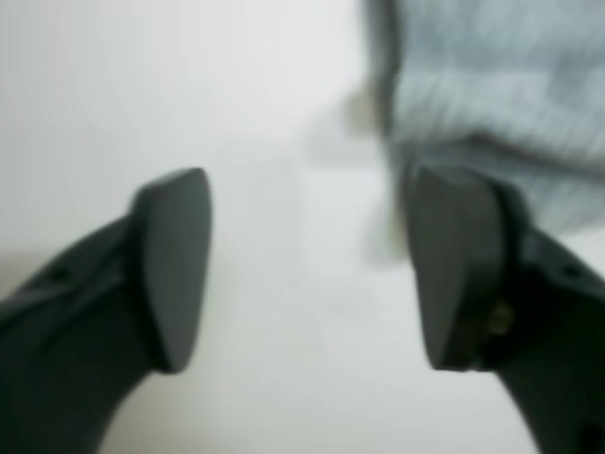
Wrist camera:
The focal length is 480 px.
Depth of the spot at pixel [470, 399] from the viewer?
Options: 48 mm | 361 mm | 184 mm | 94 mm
184 mm
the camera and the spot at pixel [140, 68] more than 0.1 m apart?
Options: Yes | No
Yes
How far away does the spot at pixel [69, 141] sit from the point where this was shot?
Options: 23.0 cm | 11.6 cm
23.0 cm
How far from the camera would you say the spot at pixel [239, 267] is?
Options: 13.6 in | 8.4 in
8.4 in
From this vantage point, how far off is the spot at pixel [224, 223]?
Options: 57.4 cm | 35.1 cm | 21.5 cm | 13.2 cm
21.5 cm
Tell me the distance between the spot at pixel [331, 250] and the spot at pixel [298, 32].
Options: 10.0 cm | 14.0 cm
10.0 cm
